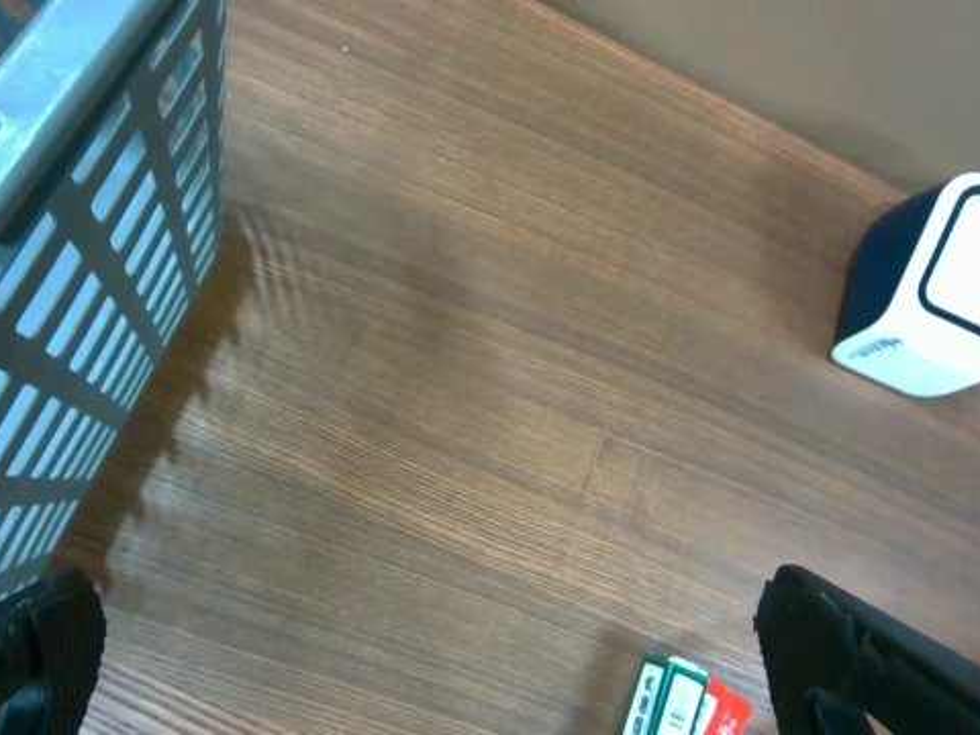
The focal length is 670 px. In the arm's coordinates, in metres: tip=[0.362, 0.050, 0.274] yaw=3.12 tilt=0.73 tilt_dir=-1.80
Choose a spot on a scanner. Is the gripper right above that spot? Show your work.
Scanner: pixel (948, 288)
Where the gripper would land: (335, 555)
Offset right in the image ≈ 0.362 m
Offset up in the image ≈ 0.161 m
Image right, in the arm's axes = (cos(yaw), sin(yaw)) = (cos(3.12), sin(3.12)) = (-1.000, 0.022)
Image up, in the arm's axes = (-sin(yaw), cos(yaw)) = (-0.022, -1.000)
Move = offset right * image right + offset up * image up = 0.362 * (-1.000, 0.022) + 0.161 * (-0.022, -1.000) = (-0.366, -0.153) m
New position = tip + move = (0.362, 0.050) + (-0.366, -0.153) = (-0.004, -0.103) m
Distance to move = sqrt((-0.366)^2 + (-0.153)^2) = 0.397 m
Lined up (within 0.02 m)? 0.397 >= 0.02, so no
